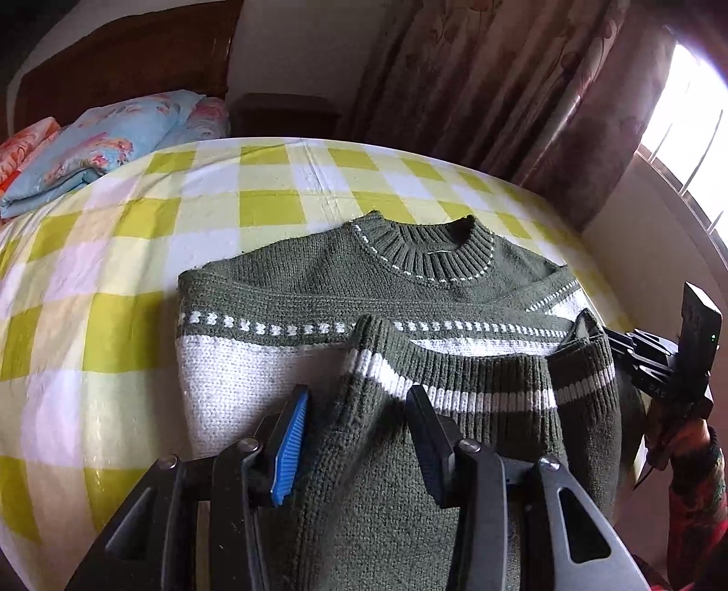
camera range to the spot at (458, 483) - 6.7 centimetres.
depth to the spot at (371, 135) - 117.9 centimetres.
lens-to-spot at (386, 152) distance - 36.7 centimetres.
larger camera distance the spot at (228, 373) or the spot at (235, 221) - The spot at (235, 221).
